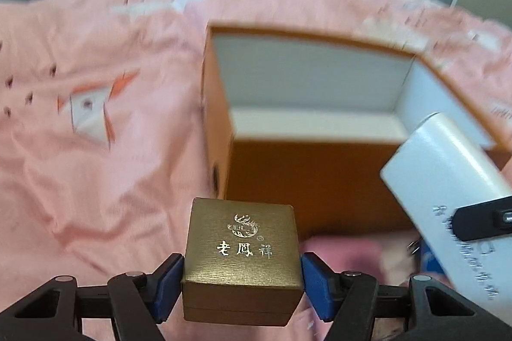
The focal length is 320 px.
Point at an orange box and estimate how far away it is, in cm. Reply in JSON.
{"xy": [305, 116], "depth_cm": 42.4}
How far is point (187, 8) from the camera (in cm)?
50.2
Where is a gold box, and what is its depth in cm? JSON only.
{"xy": [243, 269], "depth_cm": 13.3}
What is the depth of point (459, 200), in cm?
15.0
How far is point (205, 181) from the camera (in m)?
0.323
